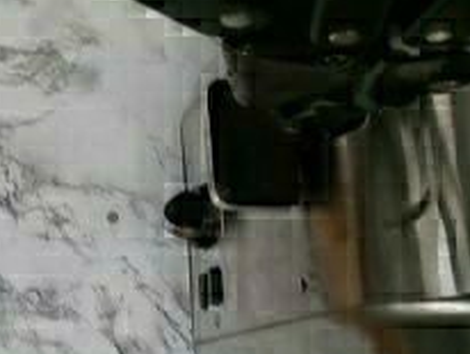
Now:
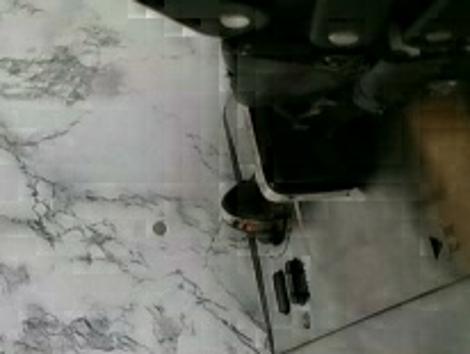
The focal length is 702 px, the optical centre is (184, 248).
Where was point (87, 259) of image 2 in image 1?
[45, 237]
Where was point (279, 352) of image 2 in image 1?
[197, 341]
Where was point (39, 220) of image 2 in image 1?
[7, 197]
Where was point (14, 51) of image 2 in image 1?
[4, 38]
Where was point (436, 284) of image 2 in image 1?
[299, 315]
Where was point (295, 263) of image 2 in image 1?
[215, 271]
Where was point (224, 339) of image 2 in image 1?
[155, 321]
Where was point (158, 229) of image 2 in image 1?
[111, 218]
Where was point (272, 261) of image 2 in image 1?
[200, 263]
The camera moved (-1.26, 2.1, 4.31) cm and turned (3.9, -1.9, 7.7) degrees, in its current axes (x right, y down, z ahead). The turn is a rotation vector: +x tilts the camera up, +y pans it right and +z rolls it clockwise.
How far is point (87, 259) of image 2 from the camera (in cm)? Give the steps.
Match in image 1: (45, 237)
Lens distortion: small
Without the rotation = (45, 237) rotated by (-3.9, 1.9, -7.7) degrees = (72, 302)
Parallax in y = 302 - 259 = 43 px
Pixels from centre = 302 - 248 = 54 px
Depth = (focal length * move down - pixels from centre * move ahead) / parallax = (702 * 2.1 - 54 * 4.31) / 43 = (1474.2 - 232.74) / 43 = 1241.46 / 43 = 28.9 cm
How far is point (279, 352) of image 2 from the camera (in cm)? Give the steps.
Match in image 1: (197, 341)
Lens distortion: small
Without the rotation = (197, 341) rotated by (-3.9, 1.9, -7.7) degrees = (236, 386)
Parallax in x = 236 - 279 = -43 px
Pixels from centre = 236 - 184 = 52 px
Depth = (focal length * move right - pixels from centre * move ahead) / parallax = (702 * (-1.26) - 52 * 4.31) / (-43) = (-884.52 - 224.12) / (-43) = -1108.64 / (-43) = 25.8 cm
